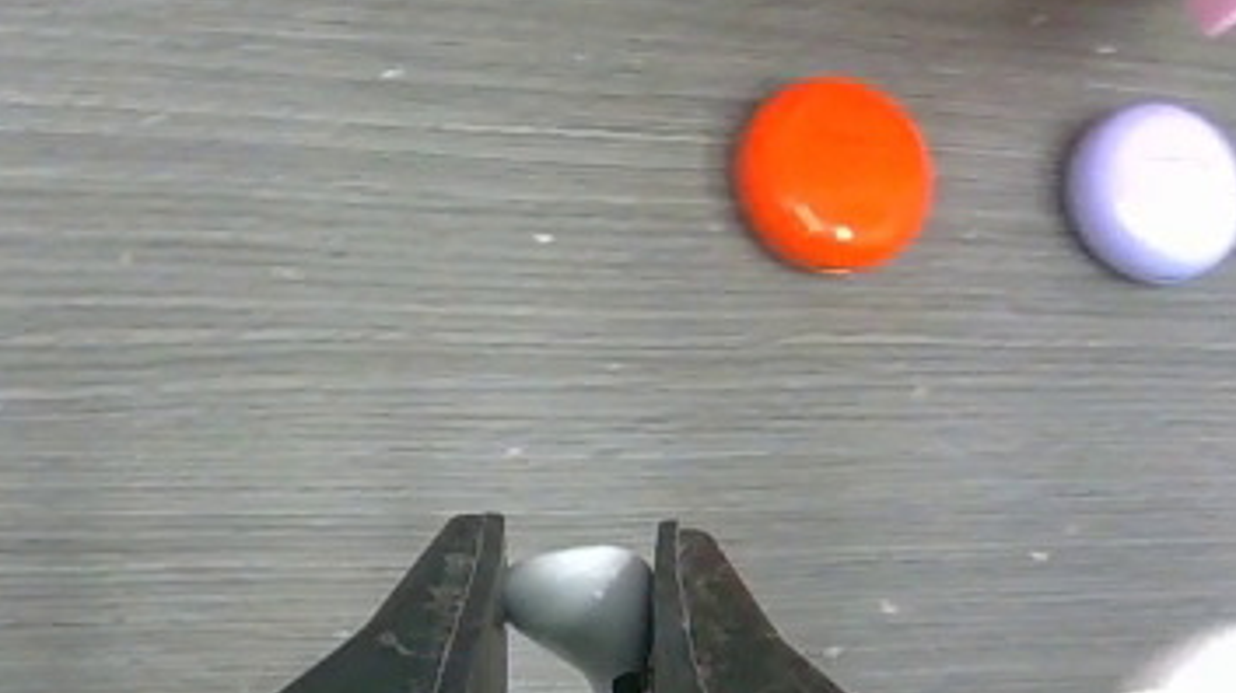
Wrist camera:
### Tell me if the lilac disc is wider than 7 centimetres. (Y/N)
N.

### What depth does the camera see the lilac disc at?
~35.5 centimetres.

